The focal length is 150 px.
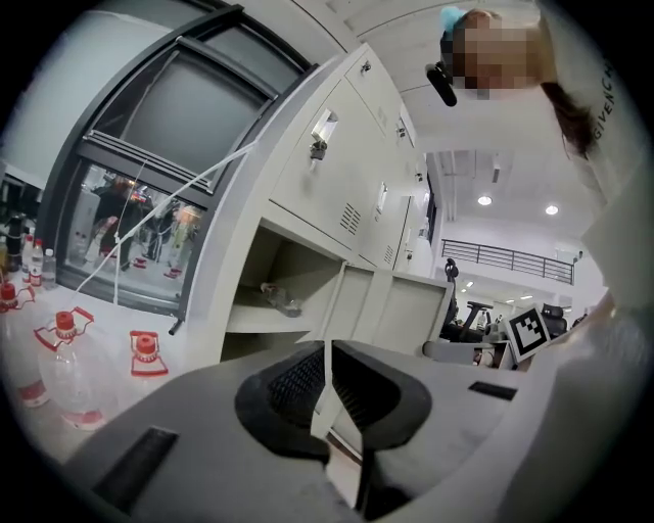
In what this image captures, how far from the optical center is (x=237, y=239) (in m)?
0.209

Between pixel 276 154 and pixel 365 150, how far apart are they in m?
0.290

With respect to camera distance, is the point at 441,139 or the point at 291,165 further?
the point at 441,139

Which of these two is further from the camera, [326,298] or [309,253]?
[309,253]

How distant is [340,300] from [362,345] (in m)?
0.309

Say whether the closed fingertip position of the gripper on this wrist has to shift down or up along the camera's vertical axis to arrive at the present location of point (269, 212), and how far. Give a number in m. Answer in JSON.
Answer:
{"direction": "up", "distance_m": 0.132}

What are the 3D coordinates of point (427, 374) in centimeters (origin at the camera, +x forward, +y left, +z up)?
(5.4, -4.5, -5.2)

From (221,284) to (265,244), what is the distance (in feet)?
1.508

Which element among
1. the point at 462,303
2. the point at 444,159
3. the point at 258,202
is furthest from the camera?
the point at 462,303

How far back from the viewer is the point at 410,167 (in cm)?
66.4

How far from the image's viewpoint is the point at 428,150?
1471 millimetres

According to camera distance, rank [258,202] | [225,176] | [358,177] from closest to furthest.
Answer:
[258,202] → [358,177] → [225,176]

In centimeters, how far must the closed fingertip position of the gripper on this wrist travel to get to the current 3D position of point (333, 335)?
31.0

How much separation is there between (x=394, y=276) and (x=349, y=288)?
4.72 inches

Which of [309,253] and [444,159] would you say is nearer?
[309,253]

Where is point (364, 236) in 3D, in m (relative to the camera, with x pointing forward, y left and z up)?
(0.446, -0.106, 0.074)

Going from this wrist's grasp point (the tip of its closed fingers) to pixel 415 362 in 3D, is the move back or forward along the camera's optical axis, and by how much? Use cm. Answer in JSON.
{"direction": "back", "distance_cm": 4.3}

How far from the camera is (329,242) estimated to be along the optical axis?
347mm

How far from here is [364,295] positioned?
0.365 meters

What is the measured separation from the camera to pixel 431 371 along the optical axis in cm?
5.5

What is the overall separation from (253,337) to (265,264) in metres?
0.344

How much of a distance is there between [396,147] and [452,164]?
5165 millimetres

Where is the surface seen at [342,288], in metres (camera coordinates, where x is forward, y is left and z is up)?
(0.407, -0.038, -0.073)

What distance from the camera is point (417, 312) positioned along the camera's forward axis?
0.932ft

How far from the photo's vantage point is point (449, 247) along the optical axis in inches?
220.30

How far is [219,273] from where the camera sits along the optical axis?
19.9 cm

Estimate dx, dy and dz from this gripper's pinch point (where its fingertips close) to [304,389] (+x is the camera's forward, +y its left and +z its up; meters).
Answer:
(-0.034, 0.023, -0.023)
